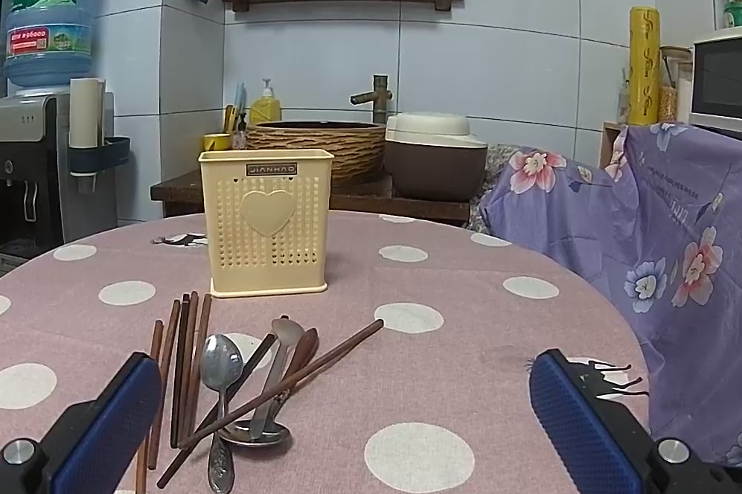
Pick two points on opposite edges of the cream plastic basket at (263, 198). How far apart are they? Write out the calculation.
Actual size ≈ 13.1 cm
Edges: (206, 224), (326, 221)
Apparent size = √((326 - 206)² + (224 - 221)²) = 120 px
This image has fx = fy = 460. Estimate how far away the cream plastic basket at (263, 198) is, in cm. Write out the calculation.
Distance = focal length × actual size / apparent size = 460 × 13.1 / 120 = 50.2 cm
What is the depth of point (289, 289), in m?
0.52
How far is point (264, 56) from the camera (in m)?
1.44
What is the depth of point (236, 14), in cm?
141.9
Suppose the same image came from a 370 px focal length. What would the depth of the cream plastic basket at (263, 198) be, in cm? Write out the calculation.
Distance = focal length × actual size / apparent size = 370 × 13.1 / 120 = 40.4 cm
